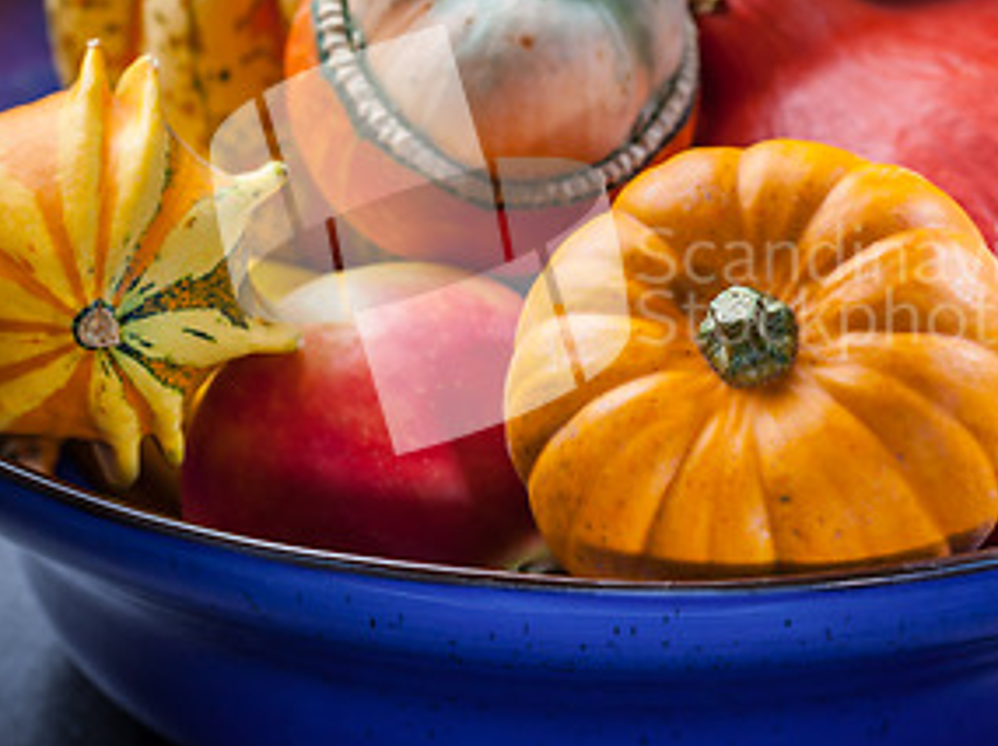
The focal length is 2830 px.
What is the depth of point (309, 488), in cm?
55.3
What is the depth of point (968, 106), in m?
0.61
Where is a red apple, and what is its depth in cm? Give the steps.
Location: (369, 422)
Opposite edges: (183, 495), (506, 369)
Size in pixels = sqrt((506 - 183)^2 + (495 - 369)^2) = 347 px
Physical size ≈ 6.8 cm
Distance from the camera = focal length * physical size / size in pixels = 2830 * 6.8 / 347 = 55.5 cm
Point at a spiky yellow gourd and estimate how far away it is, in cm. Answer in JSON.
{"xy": [64, 271], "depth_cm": 54.1}
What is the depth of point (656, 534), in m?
0.52
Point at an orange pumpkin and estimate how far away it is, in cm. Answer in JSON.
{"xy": [772, 373], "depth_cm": 51.9}
